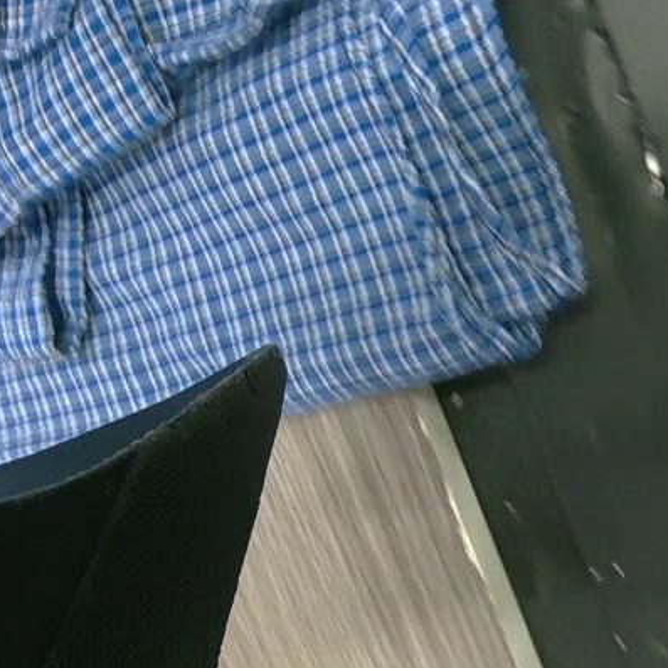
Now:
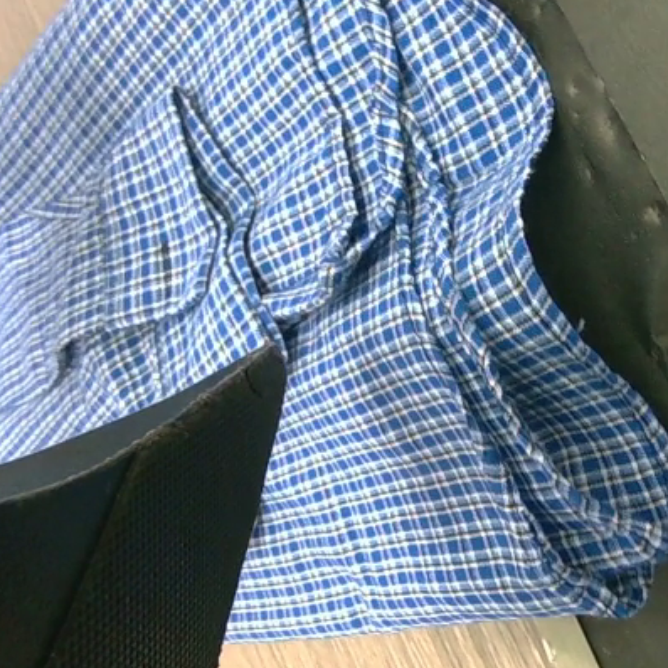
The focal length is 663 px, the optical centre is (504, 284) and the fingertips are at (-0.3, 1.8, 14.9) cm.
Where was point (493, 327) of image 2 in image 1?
[439, 67]
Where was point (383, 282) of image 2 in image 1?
[312, 28]
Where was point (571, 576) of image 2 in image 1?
[479, 315]
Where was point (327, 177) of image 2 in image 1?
out of view
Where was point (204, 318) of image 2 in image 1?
[61, 60]
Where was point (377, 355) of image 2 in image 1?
[297, 102]
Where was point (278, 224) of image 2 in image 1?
out of view
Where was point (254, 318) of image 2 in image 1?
[136, 66]
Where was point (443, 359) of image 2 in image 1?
[385, 97]
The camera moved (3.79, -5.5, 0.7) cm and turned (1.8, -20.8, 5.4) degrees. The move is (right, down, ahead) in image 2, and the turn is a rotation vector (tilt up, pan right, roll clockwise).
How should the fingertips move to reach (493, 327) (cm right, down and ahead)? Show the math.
In image 1: (439, 67)
Lens distortion: small
Corrected for the turn = (439, 67) rotated by (-1.8, 20.8, -5.4) degrees = (663, 80)
Parallax in y = 80 - 327 = -247 px
Pixels from centre = 80 - 284 = -204 px
Depth = (focal length · move down - pixels from centre · move ahead) / parallax = (663 · (-5.5) - (-204) · 0.7) / (-247) = (-3646.5 - (-142.8)) / (-247) = -3503.7 / (-247) = 14.2 cm
Right of the camera = (x - centre x) · depth / focal length = (493 - 504) · 14.2 / 663 = -0.2 cm
Down from the camera = (y - centre y) · depth / focal length = (327 - 284) · 14.2 / 663 = 0.9 cm
From the fingertips = (right, down, depth) - fingertips = (-0.2, 0.9, 14.2) - (-0.3, 1.8, 14.9) = (0.1, -0.9, -0.7) cm
Between the fingers? maybe
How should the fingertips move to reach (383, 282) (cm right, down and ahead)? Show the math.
In image 1: (312, 28)
Lens distortion: small
Corrected for the turn = (312, 28) rotated by (-1.8, 20.8, -5.4) degrees = (537, 69)
Parallax in y = 69 - 282 = -213 px
Pixels from centre = 69 - 284 = -215 px
Depth = (focal length · move down - pixels from centre · move ahead) / parallax = (663 · (-5.5) - (-215) · 0.7) / (-213) = (-3646.5 - (-150.5)) / (-213) = -3496 / (-213) = 16.4 cm
Right of the camera = (x - centre x) · depth / focal length = (383 - 504) · 16.4 / 663 = -3.0 cm
Down from the camera = (y - centre y) · depth / focal length = (282 - 284) · 16.4 / 663 = 0.0 cm
From the fingertips = (right, down, depth) - fingertips = (-3.0, 0.0, 16.4) - (-0.3, 1.8, 14.9) = (-2.7, -1.8, 1.5) cm
Between the fingers? no
